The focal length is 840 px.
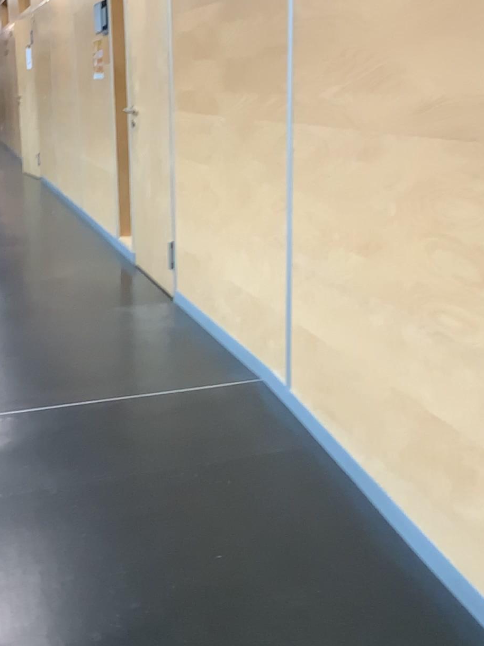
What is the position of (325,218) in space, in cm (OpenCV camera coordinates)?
(28, -35, 278)

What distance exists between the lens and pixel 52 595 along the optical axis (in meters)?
2.21

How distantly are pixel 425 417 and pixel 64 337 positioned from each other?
85.7 inches

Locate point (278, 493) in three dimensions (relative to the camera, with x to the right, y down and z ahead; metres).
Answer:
(0.11, 0.53, 2.71)

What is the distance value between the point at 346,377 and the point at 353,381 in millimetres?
57

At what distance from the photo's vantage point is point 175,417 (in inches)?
126

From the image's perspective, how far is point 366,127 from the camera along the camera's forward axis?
2.45 meters

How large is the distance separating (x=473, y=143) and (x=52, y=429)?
183 cm

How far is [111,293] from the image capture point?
479cm

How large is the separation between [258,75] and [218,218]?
2.82 ft

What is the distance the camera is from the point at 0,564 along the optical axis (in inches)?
91.2

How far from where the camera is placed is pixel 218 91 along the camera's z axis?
366cm

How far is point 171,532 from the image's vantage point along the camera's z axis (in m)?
2.50

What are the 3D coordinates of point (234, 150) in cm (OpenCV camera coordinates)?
(-3, -73, 354)

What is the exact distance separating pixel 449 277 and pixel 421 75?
0.53 metres

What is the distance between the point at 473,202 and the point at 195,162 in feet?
7.77

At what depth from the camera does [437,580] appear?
2.32 meters

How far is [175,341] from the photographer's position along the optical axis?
4.03 metres
